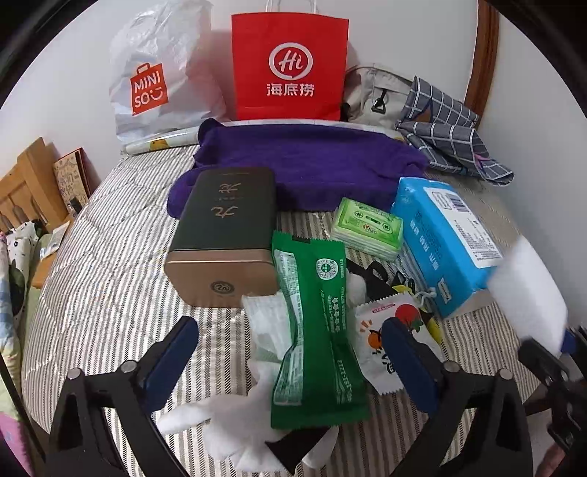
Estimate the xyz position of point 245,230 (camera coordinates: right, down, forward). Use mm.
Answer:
(-30, -17, 152)

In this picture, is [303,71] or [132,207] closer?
[132,207]

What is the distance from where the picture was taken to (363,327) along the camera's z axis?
0.429 ft

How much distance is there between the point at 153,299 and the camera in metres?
0.183

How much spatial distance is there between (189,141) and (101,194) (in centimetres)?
19.8

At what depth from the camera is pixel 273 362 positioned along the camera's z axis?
117 mm

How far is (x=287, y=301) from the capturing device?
131 mm

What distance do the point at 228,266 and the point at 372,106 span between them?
0.479m

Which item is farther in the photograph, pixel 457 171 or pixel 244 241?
pixel 457 171

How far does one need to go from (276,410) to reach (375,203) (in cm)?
24.0

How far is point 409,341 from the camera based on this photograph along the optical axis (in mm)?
83

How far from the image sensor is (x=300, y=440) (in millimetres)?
94

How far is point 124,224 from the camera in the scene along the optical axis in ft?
0.800

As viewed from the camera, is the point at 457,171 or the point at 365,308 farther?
the point at 457,171

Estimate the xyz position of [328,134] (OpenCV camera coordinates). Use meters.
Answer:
(0.070, -0.221, 0.369)

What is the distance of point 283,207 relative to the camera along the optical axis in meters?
0.251

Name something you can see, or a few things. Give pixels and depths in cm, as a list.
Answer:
- green packet (312, 330): 11.8 cm

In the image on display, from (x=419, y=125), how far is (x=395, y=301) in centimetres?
39.4
